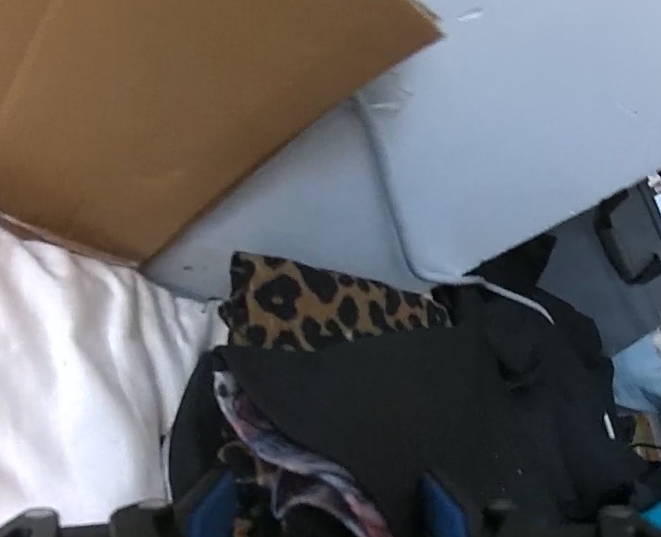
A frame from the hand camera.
Is the spot at pixel [184, 529] nearer to the camera than the spot at pixel [206, 95], or the other way round? Answer: spot at pixel [184, 529]
i need the depth for the spot at pixel [407, 65]
I need it in mm. Answer: 223
If I'm looking through this camera, how far away is the spot at pixel [99, 355] in mm? Answer: 210
Say how far the spot at pixel [206, 95] is from the spot at pixel [613, 349]. I need it in mm. Answer: 706
Give me the range from the camera to the spot at pixel [165, 220]. I need it in mm. Answer: 251
Judge whether the spot at pixel [45, 378] lies more than 80 mm away from the camera. Write 1 for yes and 0 for no. Answer: 1
How far does the camera sit from the spot at pixel [613, 349] in mm? Answer: 687
